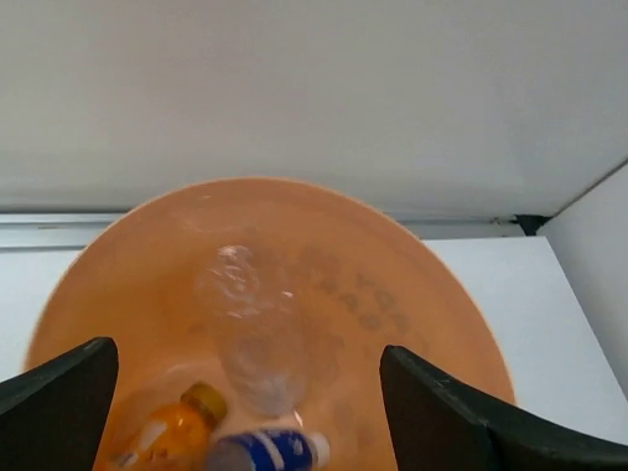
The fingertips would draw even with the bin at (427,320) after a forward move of 4in.
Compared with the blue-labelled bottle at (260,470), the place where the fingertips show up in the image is higher.
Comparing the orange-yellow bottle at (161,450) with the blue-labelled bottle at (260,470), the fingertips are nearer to the blue-labelled bottle.
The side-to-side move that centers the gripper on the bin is 4in to the right.
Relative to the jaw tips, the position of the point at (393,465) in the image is lower.
